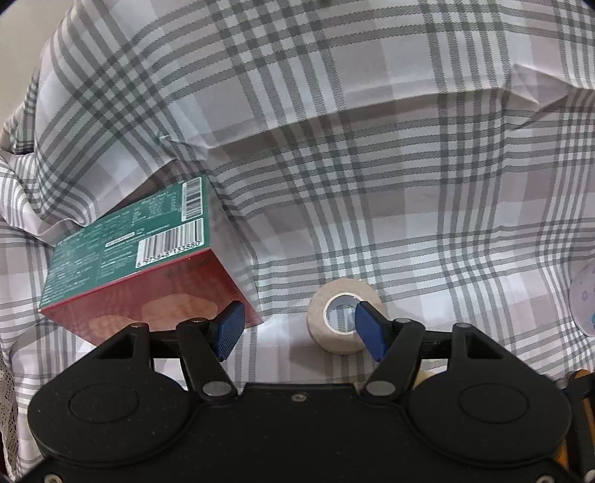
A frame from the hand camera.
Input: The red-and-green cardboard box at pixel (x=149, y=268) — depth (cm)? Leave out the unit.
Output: 12.2
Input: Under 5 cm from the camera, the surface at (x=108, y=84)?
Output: No.
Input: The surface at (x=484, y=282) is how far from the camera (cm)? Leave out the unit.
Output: 18.0
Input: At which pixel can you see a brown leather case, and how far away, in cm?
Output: Not found.
